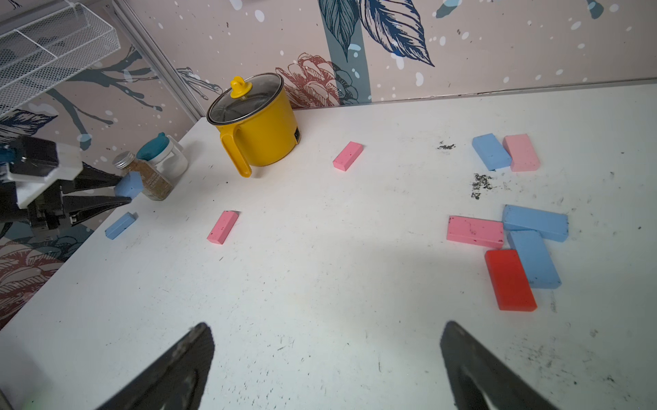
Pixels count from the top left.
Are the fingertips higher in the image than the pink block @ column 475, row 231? no
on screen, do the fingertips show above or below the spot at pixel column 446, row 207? below
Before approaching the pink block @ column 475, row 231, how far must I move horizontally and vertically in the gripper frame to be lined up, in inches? right by 7.3 and down by 2.9
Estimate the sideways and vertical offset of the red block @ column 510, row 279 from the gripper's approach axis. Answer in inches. right by 7.8 and down by 3.8
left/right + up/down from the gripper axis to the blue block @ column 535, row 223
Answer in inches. right by 9.8 and down by 2.2
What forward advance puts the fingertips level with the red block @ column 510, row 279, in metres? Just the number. 0.130
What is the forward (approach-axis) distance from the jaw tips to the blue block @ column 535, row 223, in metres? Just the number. 0.178
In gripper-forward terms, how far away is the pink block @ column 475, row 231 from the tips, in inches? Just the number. 7.3
